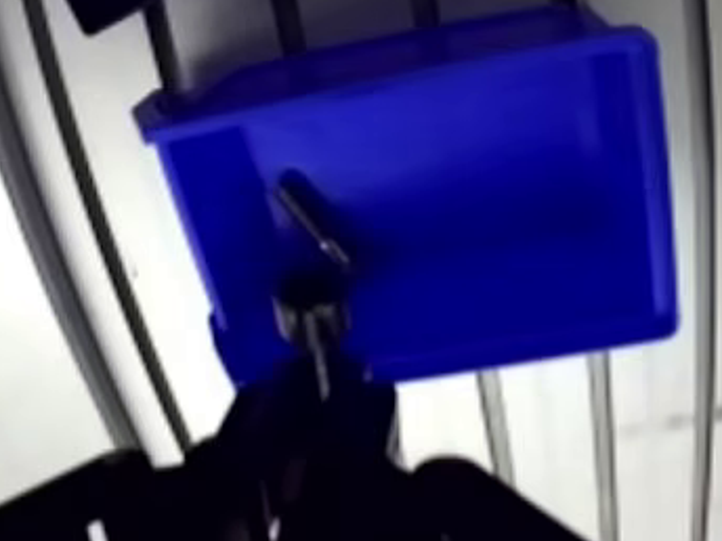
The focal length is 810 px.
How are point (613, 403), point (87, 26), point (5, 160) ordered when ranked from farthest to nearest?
1. point (613, 403)
2. point (5, 160)
3. point (87, 26)

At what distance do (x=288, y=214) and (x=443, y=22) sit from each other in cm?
9.4

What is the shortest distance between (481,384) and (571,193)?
10.1cm

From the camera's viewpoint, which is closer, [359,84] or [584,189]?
[359,84]

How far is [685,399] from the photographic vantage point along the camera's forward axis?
0.348m

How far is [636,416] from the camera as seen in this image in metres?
0.353

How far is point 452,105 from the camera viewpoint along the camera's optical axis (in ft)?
0.966

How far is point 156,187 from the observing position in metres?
0.322

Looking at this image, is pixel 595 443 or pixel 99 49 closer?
pixel 99 49

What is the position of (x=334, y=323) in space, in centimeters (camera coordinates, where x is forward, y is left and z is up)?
(16.3, 0.5, -1.1)

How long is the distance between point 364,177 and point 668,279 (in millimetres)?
123

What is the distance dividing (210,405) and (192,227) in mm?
110

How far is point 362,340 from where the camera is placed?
0.279m

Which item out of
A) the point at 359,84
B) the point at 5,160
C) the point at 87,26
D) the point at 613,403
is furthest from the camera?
the point at 613,403

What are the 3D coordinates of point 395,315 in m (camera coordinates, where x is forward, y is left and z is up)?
(0.290, -0.013, -0.016)

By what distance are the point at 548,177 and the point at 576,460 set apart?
0.145 m

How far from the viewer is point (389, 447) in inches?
5.78

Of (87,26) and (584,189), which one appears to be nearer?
(87,26)

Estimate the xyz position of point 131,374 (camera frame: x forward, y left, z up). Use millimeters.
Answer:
(367, 109, -48)

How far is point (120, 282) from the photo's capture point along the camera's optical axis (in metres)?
0.350

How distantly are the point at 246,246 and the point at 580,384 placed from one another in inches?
6.26

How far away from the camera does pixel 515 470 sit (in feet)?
1.221

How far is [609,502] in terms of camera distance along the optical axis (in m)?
0.387
